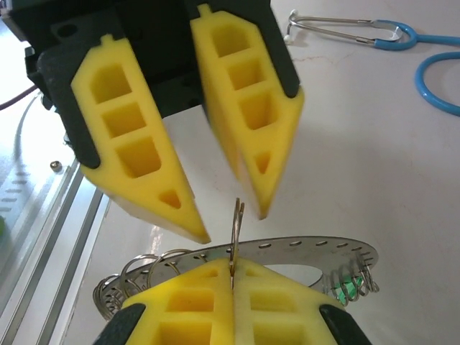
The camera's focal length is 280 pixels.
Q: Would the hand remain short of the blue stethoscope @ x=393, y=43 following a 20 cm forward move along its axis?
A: Yes
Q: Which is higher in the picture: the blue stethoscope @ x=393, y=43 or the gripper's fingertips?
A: The blue stethoscope @ x=393, y=43
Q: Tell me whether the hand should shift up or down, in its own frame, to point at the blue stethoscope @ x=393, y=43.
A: Up
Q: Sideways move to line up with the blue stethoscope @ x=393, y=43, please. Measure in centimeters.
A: Right by 21.8 cm
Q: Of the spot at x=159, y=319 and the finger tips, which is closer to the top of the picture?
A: The finger tips
